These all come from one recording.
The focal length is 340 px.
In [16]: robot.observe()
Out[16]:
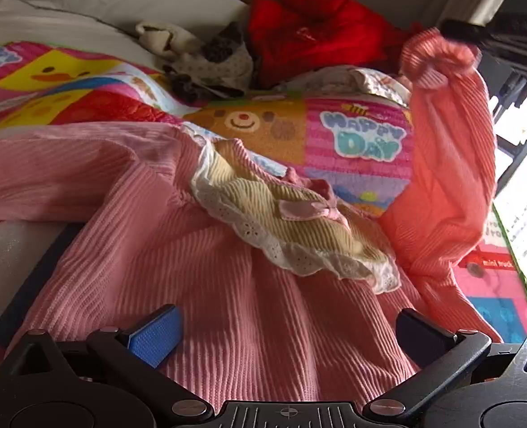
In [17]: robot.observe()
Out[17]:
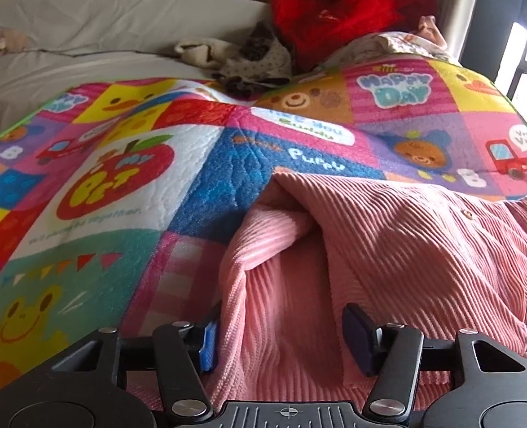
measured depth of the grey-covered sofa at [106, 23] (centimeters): 112.3
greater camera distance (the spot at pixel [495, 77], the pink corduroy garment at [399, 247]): spot at pixel [495, 77]
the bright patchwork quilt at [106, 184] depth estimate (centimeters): 29.4
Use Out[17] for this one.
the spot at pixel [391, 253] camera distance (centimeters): 17.3
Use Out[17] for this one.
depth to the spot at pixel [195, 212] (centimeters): 24.2
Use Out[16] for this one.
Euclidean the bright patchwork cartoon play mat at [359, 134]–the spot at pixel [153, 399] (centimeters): 51.9
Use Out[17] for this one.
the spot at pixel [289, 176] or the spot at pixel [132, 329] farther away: spot at pixel [289, 176]
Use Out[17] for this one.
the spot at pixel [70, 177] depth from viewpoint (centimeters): 37.9
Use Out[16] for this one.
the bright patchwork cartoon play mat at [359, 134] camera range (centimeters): 52.0
